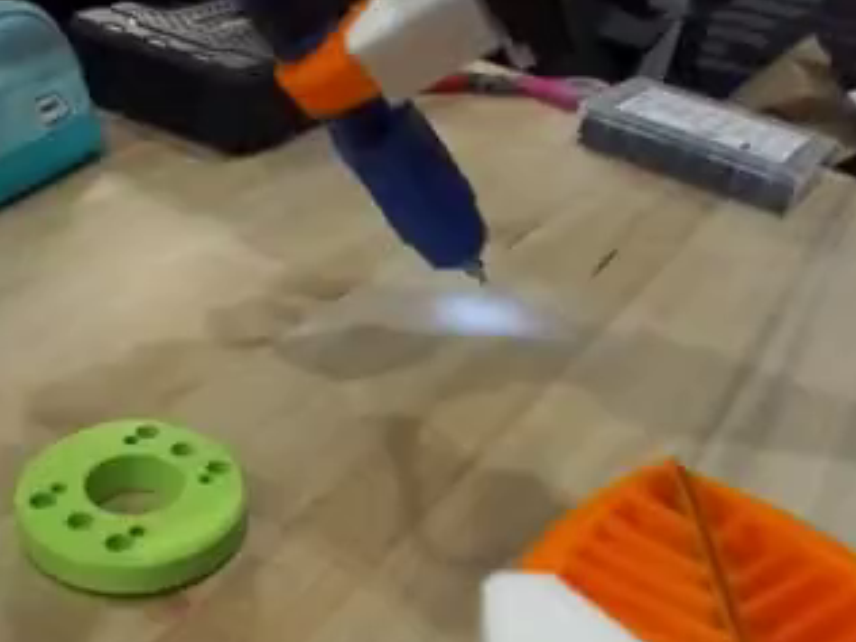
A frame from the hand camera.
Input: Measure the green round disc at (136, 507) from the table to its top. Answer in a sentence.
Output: Its top is 0.8 in up.
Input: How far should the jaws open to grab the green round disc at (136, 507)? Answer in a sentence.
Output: That'd be about 3.4 in.
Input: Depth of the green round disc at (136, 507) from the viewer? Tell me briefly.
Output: Depth: 15.9 in.
